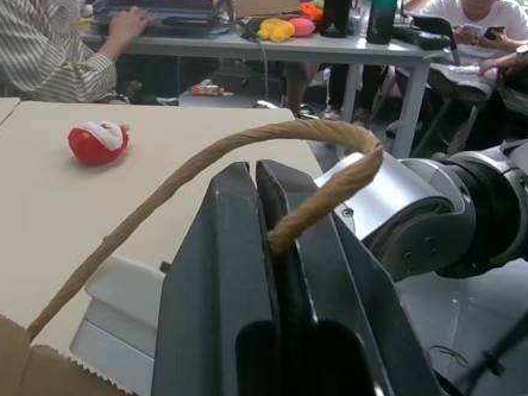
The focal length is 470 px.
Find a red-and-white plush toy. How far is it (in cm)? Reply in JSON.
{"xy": [98, 142], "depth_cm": 52.0}
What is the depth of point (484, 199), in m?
0.262
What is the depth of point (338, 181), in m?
0.071
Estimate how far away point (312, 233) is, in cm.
6.7
